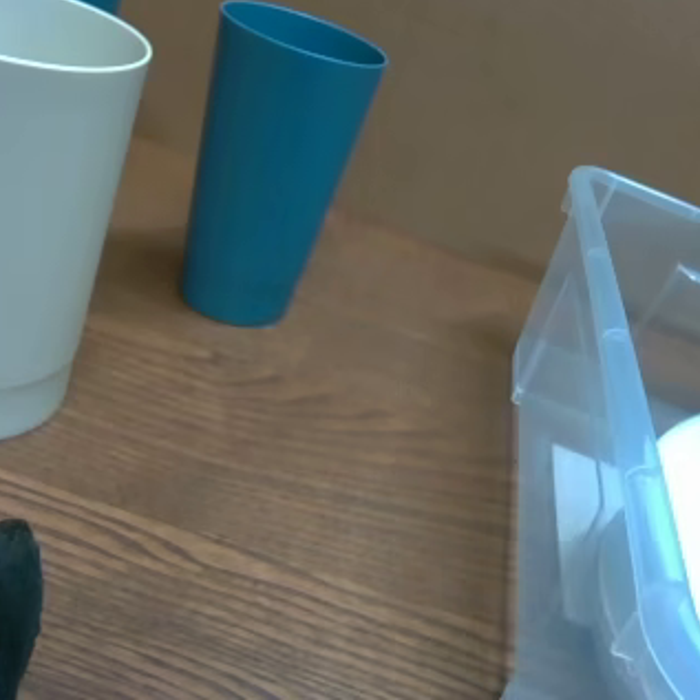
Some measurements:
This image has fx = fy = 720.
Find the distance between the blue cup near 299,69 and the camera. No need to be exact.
337 millimetres

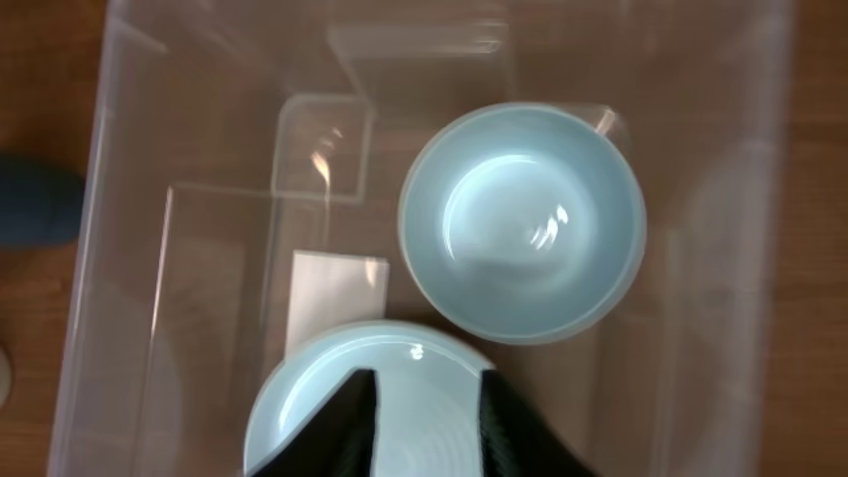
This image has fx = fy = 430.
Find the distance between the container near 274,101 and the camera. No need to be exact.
335 millimetres

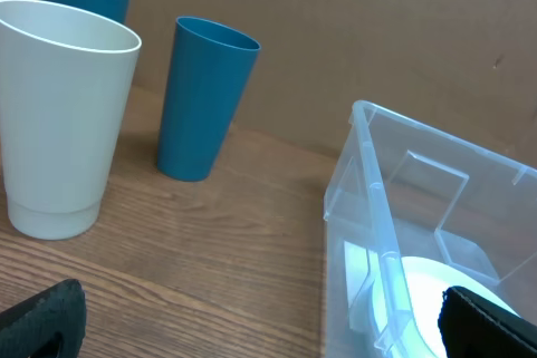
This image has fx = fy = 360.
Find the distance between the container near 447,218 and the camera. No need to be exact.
511 millimetres

